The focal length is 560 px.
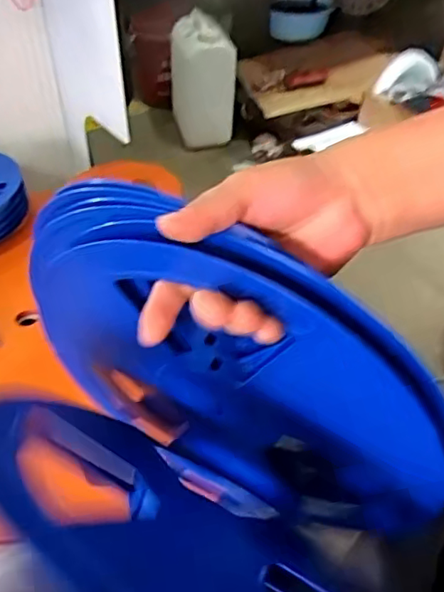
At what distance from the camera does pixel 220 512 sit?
38.9cm

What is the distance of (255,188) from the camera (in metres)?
0.316

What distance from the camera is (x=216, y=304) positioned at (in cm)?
30.0

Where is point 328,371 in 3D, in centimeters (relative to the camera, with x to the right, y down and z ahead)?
(6.6, 4.8, 35.9)

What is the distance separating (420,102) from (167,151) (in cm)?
97.6

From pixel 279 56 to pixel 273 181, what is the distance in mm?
2609

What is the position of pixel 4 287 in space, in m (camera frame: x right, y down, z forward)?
(-0.437, -0.017, 1.105)

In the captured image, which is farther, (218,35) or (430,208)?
(218,35)

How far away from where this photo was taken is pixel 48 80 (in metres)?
1.513

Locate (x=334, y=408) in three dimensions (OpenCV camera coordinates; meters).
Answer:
(0.071, 0.073, 0.366)

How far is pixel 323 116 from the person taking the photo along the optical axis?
2.467m

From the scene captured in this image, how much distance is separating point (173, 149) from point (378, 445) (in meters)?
2.224

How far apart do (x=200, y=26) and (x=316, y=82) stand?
55.3cm

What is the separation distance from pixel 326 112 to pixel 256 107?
0.299m

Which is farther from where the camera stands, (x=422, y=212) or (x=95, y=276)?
(x=95, y=276)

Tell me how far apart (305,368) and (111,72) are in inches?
56.75

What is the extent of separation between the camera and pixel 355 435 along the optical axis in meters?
0.366

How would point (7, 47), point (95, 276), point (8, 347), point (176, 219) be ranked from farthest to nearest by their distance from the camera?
point (7, 47), point (8, 347), point (95, 276), point (176, 219)

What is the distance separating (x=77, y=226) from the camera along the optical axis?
36.9 centimetres

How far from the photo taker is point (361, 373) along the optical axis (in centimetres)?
35.3

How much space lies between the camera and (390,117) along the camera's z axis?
237.5 cm

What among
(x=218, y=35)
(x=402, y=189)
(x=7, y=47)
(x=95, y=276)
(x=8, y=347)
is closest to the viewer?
(x=402, y=189)
